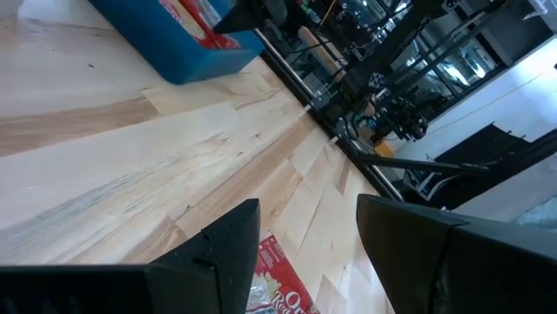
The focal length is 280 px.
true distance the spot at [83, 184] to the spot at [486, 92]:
3.70 metres
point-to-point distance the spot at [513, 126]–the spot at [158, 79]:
3.76 metres
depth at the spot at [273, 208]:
0.35 metres
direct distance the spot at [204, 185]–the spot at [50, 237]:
0.14 metres
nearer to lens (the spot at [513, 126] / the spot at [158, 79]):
the spot at [158, 79]
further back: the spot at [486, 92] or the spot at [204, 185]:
the spot at [486, 92]
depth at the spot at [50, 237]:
0.16 metres
